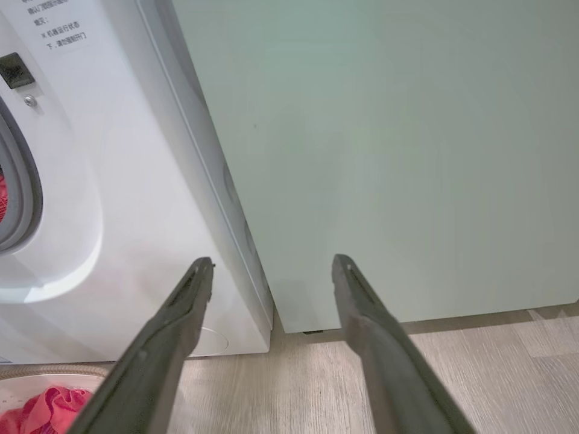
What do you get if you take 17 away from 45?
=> Taking 17 away from 45 leaves 28.
How far off is the white front-loading washing machine near (125, 181) from whoever took this picture, in centimetres? No need to be exact. Leave out the unit.
=> 25
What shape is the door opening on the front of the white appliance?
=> It is round.
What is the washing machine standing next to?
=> A pale green panel or cabinet
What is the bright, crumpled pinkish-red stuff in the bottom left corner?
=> Fabric or clothing
Distance from camera: which is greater, the point at (361, 253) or the point at (268, 207)?
=> point at (361, 253)
Please report the distance between the lens and the pale green cabinet near (427, 151). [centimetres] No need to be exact. Leave out the unit.
=> 24
Need depth of the point at (280, 252) from the camera. [centimetres] No need to be exact. Leave out the unit.
=> 32
